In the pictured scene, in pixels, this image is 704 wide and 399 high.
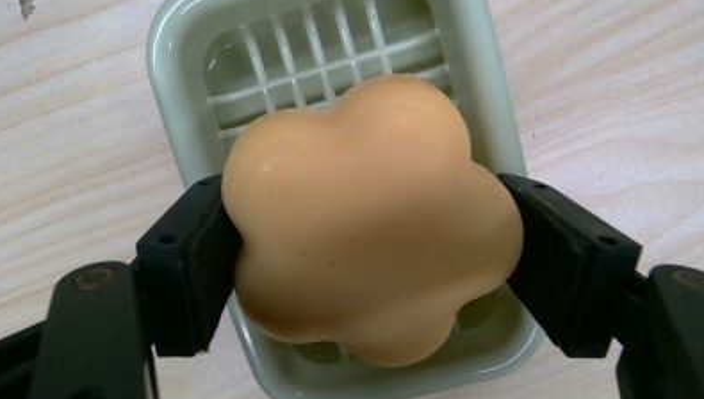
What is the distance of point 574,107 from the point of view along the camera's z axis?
12.9 cm

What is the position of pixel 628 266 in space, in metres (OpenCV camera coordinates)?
(0.050, 0.012, 0.071)

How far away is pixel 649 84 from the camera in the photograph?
0.421ft

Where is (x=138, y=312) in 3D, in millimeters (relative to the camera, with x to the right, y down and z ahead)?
(-34, 18, 60)

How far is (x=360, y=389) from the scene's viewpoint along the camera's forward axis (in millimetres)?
111

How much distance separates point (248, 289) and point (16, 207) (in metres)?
0.112

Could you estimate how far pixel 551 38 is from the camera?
4.95 inches

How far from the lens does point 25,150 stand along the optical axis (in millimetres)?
130

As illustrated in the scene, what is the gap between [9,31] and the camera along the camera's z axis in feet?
0.406

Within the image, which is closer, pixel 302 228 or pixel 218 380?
pixel 302 228

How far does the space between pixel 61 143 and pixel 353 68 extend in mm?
104

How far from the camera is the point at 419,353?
3.24 inches

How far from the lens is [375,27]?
12.2 centimetres

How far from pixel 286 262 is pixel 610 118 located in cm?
11.9

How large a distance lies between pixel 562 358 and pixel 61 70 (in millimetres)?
203

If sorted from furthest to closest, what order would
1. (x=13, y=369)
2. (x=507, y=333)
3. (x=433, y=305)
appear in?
(x=507, y=333) → (x=433, y=305) → (x=13, y=369)

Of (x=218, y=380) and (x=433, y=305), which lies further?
(x=218, y=380)
